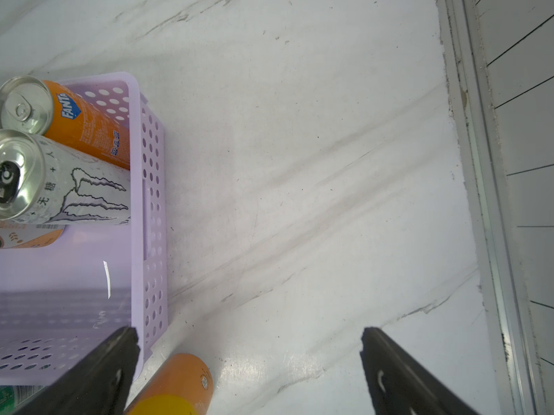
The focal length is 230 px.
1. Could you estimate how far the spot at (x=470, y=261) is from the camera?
274 millimeters.
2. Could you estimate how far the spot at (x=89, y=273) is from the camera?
261 millimeters.
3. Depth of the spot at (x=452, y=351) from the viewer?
265 millimeters.
